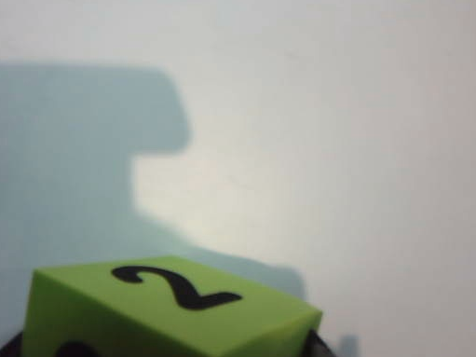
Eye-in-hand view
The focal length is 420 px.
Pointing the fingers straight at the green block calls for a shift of 0.1 in to the right and 0.9 in up.
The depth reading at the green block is 2.8 in.
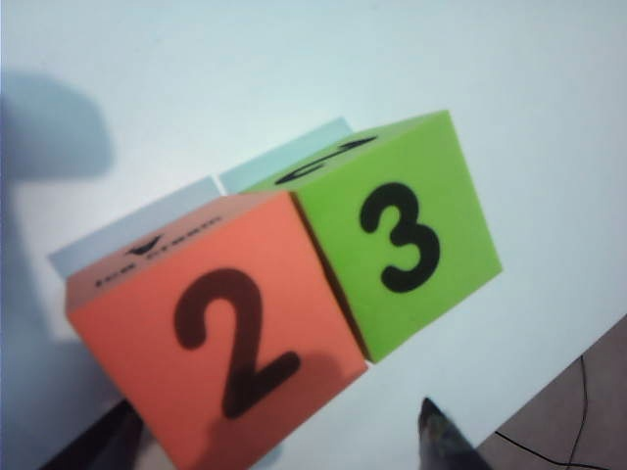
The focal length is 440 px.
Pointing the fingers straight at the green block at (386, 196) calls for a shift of 1.0 in to the right and 1.3 in up.
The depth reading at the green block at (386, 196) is 4.4 in.
